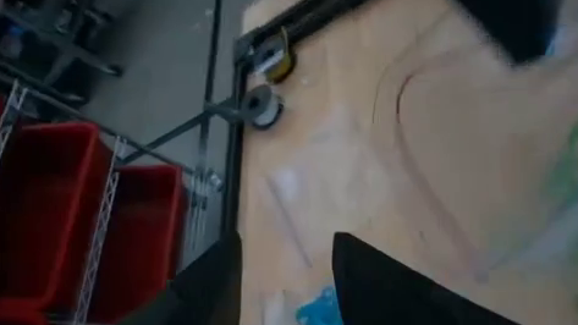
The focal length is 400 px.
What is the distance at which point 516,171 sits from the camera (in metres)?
0.386

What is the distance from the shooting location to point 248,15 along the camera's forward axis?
82.2cm

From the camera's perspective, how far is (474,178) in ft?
1.335

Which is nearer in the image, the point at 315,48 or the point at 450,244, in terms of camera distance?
the point at 450,244

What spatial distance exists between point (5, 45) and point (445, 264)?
407.2 cm

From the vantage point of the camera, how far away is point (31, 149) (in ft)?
4.086

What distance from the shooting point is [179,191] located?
1.453m

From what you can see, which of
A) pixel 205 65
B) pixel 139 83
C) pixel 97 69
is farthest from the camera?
pixel 97 69

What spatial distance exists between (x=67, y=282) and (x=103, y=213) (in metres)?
0.236

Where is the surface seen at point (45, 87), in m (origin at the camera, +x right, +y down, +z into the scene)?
(-2.220, -0.690, 3.452)

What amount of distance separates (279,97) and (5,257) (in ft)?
3.286

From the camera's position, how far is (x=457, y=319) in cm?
6.3

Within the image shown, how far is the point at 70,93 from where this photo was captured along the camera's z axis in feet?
11.837

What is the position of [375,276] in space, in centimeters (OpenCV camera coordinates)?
(1.7, 2.3, 7.9)

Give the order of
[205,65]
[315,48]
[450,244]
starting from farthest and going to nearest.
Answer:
[205,65] > [315,48] > [450,244]

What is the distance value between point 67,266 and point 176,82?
1.803 meters

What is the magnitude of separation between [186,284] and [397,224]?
39.2cm

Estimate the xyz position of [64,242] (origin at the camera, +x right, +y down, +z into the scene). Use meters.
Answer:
(-0.622, 0.220, 1.033)

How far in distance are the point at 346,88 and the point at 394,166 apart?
15.4cm

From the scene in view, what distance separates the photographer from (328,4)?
65.4 centimetres

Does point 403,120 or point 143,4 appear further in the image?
point 143,4

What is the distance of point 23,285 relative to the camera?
1047mm

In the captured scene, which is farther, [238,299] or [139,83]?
[139,83]
